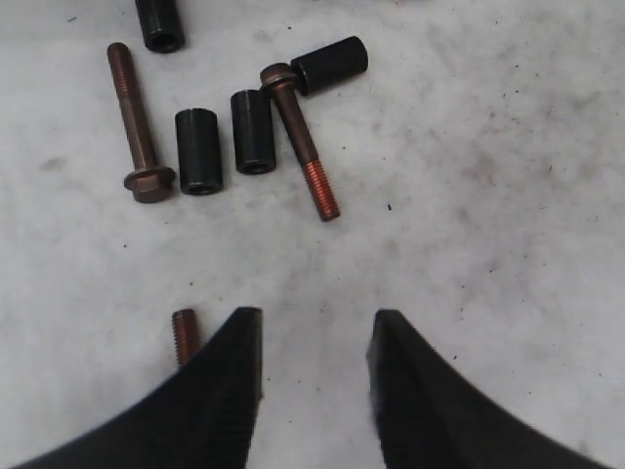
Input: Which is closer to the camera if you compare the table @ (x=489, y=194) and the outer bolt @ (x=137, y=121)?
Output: The outer bolt.
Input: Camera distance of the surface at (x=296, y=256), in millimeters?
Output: About 212 mm.
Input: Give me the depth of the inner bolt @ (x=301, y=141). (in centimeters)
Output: About 21.6 cm.
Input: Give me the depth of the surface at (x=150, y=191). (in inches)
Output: About 7.7 in.
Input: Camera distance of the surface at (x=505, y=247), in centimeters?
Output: About 23.1 cm.
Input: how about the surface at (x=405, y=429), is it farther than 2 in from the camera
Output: Yep.
